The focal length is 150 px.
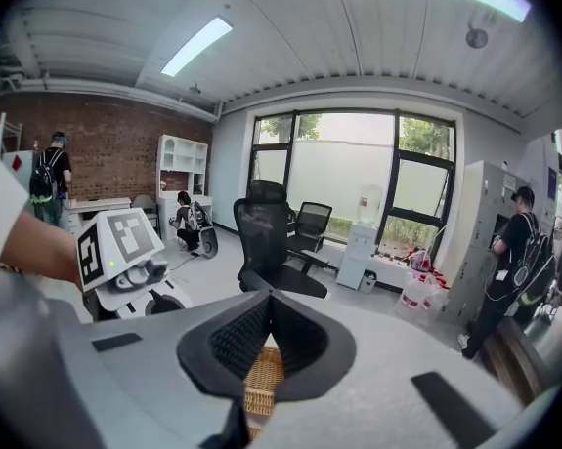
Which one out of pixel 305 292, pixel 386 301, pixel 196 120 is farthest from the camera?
pixel 196 120

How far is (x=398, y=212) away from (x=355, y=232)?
0.918 m

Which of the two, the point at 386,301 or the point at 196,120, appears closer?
the point at 386,301

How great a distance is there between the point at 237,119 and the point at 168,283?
3.590 meters

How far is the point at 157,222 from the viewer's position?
7.527ft

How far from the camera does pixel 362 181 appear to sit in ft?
7.061

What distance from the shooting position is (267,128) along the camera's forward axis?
9.120 feet

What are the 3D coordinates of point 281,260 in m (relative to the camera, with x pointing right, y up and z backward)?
(0.010, -0.316, -1.285)

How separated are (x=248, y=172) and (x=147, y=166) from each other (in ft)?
7.100

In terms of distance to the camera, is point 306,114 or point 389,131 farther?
point 306,114

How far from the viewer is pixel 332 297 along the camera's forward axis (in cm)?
169.7

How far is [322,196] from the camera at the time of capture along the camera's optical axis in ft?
8.251

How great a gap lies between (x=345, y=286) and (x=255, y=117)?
3.647 m

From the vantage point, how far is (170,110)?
6.884 feet

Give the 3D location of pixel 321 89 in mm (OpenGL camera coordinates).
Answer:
(648, 2050, -1725)

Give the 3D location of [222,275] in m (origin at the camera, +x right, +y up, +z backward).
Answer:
(-0.753, -0.674, -1.774)

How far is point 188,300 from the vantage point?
0.181 meters

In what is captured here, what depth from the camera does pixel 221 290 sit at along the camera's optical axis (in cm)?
152.1

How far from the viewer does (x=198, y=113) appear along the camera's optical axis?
7.888ft

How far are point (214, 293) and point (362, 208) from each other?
198.8cm

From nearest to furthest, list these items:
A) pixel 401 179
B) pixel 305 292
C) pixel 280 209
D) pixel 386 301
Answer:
pixel 305 292, pixel 280 209, pixel 386 301, pixel 401 179

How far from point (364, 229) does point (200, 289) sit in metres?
2.025

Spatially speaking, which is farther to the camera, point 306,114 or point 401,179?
point 306,114
